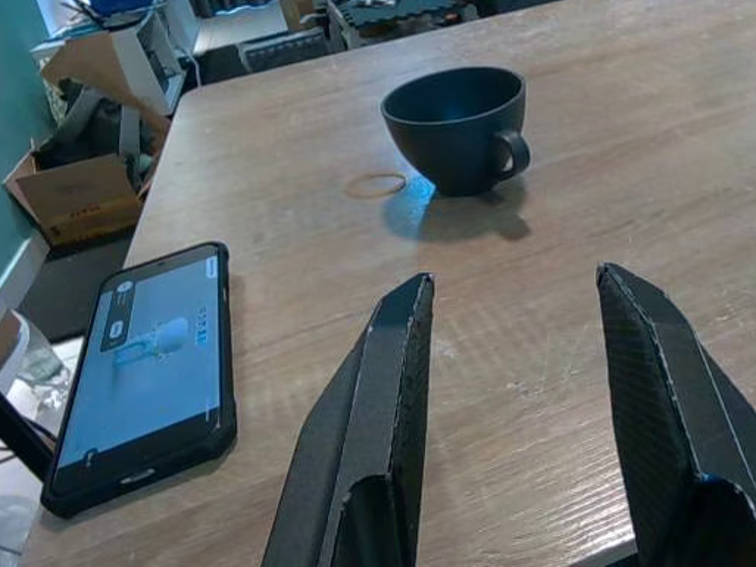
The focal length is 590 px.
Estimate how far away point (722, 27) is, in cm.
61.7
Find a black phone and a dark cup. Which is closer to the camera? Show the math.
Black phone: at (141, 368), depth ≈ 28.8 cm
Dark cup: at (452, 128), depth ≈ 35.2 cm
Compare the depths: 28.8 < 35.2
Closer: black phone
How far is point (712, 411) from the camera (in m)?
0.071
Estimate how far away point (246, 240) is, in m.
0.403
